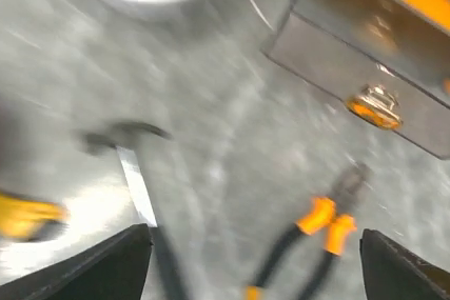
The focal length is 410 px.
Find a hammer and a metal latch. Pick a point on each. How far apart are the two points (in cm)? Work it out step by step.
Hammer: at (119, 137), depth: about 32.2 cm
Metal latch: at (374, 105), depth: about 26.2 cm
Gap in the image plane: about 18.5 cm
Depth gap = 32.2 - 26.2 = 6.0 cm
Straight-line distance = sqrt(gap in the image plane^2 + depth gap^2) = sqrt(18.5^2 + 6.0^2) = 19.4 cm
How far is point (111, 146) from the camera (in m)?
0.330
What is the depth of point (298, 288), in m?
0.361
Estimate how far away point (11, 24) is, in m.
0.323
